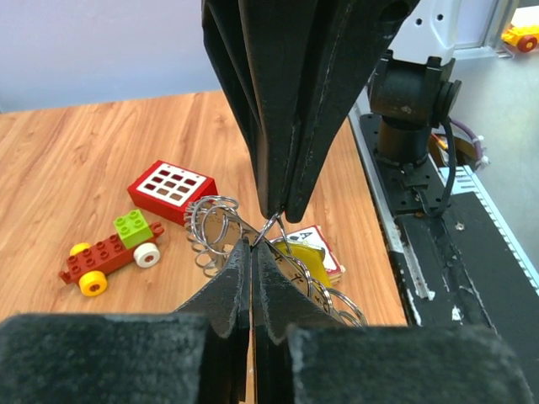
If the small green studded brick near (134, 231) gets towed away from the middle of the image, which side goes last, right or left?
right
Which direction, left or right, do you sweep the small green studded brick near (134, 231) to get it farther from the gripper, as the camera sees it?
left
